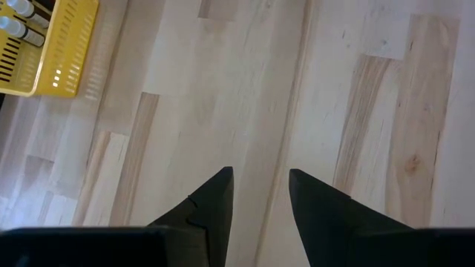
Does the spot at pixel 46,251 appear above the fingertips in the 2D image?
no
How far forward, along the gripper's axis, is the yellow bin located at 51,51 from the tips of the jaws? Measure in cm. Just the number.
15.4
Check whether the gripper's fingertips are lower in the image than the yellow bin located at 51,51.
yes
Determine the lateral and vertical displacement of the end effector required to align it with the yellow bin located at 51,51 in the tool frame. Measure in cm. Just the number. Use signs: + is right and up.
(-19.8, 5.3)
